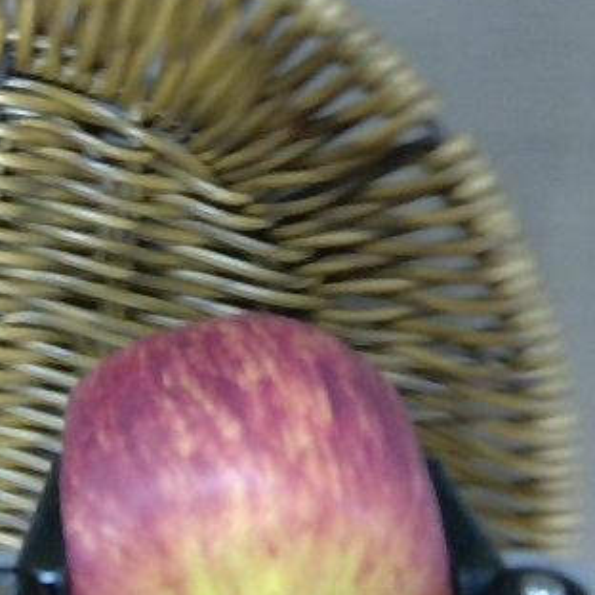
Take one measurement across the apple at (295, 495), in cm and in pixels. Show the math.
True size ≈ 5.1 cm
Edges: (61, 495), (433, 495)
Size in the image = 433 - 61 = 372 px
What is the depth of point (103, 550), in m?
0.12
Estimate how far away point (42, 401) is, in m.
0.21
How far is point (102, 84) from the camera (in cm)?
19.1
